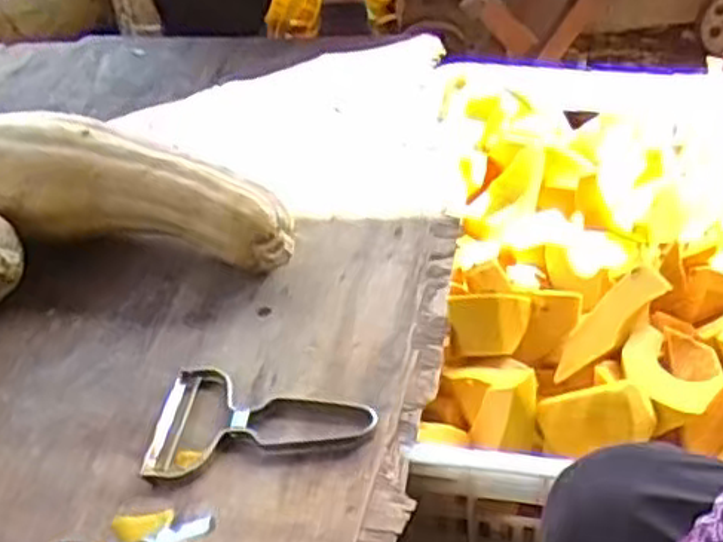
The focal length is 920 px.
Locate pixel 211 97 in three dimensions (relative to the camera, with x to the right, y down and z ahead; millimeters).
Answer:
(-160, -187, 1005)

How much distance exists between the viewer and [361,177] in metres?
0.955

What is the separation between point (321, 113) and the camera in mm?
950

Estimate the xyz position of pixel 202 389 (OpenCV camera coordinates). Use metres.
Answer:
(-0.112, 0.085, 0.676)

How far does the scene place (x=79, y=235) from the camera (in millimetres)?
799

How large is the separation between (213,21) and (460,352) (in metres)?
0.712

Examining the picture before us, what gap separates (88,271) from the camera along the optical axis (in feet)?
2.642

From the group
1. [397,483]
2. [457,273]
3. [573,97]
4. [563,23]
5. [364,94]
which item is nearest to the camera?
[397,483]

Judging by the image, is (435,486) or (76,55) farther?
(76,55)

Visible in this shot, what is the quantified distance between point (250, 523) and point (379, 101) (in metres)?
0.490

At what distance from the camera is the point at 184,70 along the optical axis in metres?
1.058

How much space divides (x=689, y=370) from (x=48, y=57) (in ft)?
2.811

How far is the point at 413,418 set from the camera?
0.643 meters

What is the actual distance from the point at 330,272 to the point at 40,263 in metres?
0.245

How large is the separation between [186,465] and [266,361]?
0.325ft

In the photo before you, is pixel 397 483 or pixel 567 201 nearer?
pixel 397 483

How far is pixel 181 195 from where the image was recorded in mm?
756

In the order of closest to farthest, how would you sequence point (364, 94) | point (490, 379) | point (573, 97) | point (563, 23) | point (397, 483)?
point (397, 483)
point (490, 379)
point (364, 94)
point (573, 97)
point (563, 23)

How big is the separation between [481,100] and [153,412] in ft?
1.706

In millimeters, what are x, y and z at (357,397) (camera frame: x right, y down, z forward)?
(-3, 89, 654)

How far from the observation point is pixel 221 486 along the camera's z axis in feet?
2.014

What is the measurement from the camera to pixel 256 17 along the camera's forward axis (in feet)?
4.084

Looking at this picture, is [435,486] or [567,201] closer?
[435,486]
